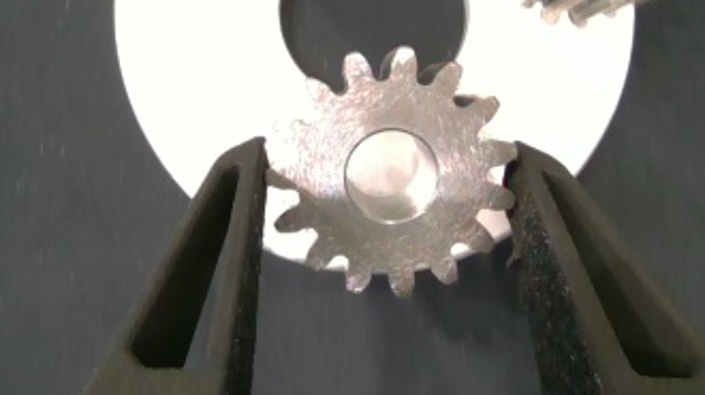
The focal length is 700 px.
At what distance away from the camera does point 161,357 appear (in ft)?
0.270

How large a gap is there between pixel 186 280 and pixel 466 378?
0.416 feet

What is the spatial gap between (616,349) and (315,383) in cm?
12.7

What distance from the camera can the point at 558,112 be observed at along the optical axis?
0.614 feet

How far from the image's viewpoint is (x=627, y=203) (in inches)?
7.75

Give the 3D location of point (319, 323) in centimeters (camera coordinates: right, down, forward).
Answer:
(-1.0, 3.5, 19.6)

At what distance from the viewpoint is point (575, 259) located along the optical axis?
3.77 inches

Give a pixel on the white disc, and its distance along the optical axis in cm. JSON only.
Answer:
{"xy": [178, 37], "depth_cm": 18.2}

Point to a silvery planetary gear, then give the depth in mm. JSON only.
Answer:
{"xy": [387, 176], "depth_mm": 116}

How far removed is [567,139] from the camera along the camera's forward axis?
188mm

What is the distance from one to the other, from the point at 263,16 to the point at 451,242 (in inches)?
3.78

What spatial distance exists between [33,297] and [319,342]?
3.21 inches

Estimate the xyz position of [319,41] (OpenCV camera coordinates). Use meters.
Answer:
(-0.009, -0.043, 0.189)

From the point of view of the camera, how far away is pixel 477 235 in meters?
0.116

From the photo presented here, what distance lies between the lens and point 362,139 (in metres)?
0.113

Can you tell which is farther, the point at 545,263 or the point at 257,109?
the point at 257,109

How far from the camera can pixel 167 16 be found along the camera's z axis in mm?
182

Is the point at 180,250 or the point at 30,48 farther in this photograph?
the point at 30,48

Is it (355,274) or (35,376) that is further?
(35,376)
